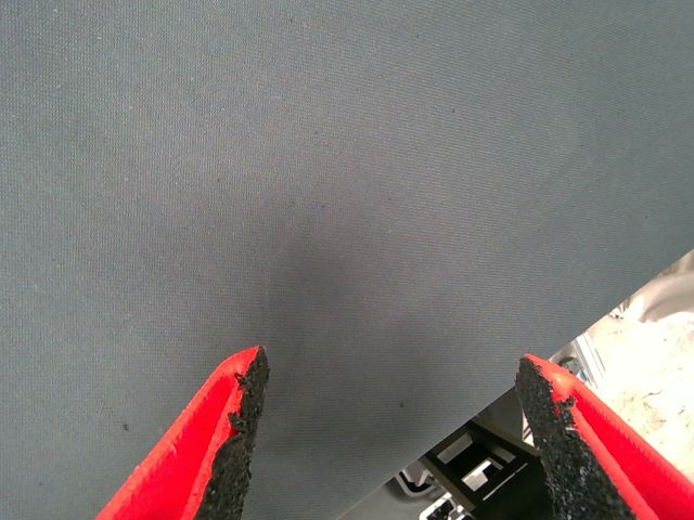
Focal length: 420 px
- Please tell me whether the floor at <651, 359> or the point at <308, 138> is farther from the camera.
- As for the floor at <651, 359> and the point at <308, 138>, the farther away is the floor at <651, 359>.
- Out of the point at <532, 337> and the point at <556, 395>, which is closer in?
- For the point at <532, 337> versus the point at <556, 395>, closer to the camera is the point at <556, 395>.
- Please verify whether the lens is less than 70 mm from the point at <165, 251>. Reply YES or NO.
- NO
